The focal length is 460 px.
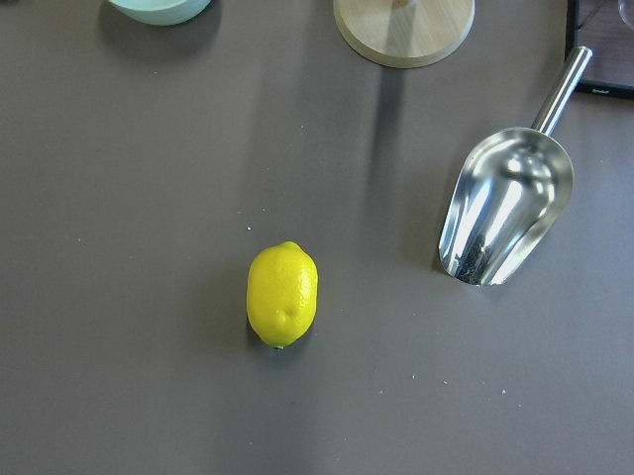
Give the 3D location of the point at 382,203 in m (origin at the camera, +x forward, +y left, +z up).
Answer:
(0.453, -0.064, 0.032)

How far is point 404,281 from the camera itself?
0.436 metres

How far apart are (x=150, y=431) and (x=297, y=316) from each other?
17.5 centimetres

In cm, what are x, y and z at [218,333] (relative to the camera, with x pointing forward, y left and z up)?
(42.8, 9.3, -9.2)

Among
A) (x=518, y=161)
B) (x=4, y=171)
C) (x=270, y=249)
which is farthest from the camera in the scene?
(x=4, y=171)

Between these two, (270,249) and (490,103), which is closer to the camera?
(270,249)

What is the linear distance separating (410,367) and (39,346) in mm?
346

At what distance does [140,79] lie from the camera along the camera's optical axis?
48.6 cm

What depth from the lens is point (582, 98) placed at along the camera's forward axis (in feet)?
1.552

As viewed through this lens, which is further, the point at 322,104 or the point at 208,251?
the point at 322,104

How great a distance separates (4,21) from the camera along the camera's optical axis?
1.653 feet

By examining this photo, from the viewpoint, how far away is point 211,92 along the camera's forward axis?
48.2 cm

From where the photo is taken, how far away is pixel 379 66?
1.593ft

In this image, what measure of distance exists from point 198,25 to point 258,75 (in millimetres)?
91

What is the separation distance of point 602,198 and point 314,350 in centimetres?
31.9

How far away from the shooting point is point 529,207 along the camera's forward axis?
0.420 meters

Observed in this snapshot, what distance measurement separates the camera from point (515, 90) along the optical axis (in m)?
0.477

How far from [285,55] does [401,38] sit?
0.404 ft

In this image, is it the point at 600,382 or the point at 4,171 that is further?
the point at 4,171

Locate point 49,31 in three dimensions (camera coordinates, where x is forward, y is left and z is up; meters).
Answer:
(0.500, 0.295, 0.225)

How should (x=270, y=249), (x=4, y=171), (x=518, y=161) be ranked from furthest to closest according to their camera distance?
(x=4, y=171), (x=518, y=161), (x=270, y=249)

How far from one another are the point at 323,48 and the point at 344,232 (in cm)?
20.3

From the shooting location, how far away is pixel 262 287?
38.2 cm
